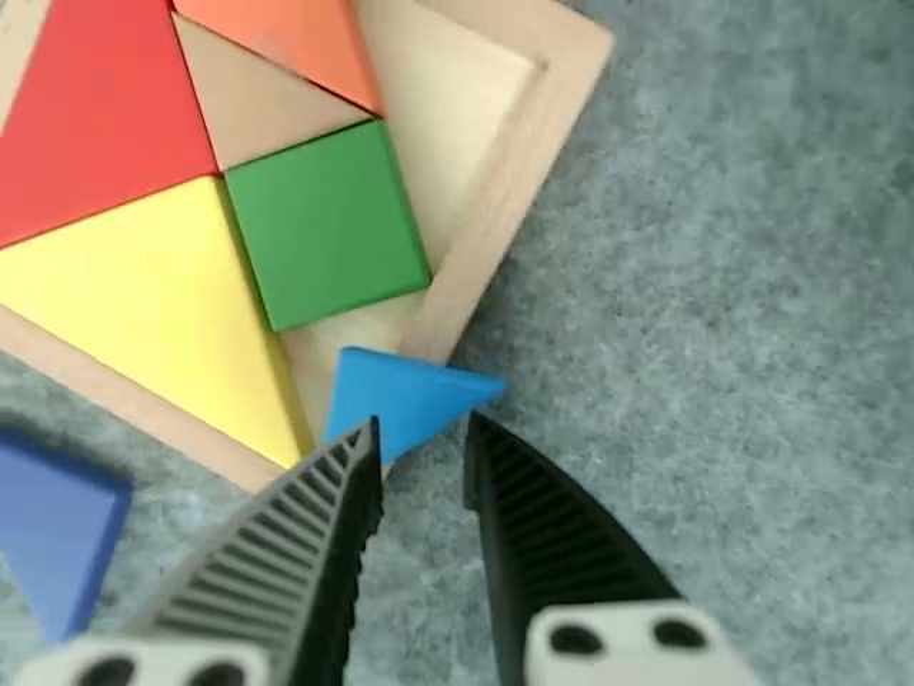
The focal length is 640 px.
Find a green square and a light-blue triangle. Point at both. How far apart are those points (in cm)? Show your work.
Green square: at (326, 220), depth ~ 13.3 cm
Light-blue triangle: at (402, 393), depth ~ 12.8 cm
Difference in the image plane ~ 3.9 cm
Depth difference = 13.3 - 12.8 = 0.5 cm
Distance = sqrt(difference in the image plane**2 + depth difference**2) = sqrt(3.9**2 + 0.5**2) = 3.9 cm
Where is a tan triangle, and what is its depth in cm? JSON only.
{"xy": [264, 107], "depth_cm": 13.3}
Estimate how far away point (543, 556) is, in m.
0.090
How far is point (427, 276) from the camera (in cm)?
13.4
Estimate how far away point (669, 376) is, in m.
0.136
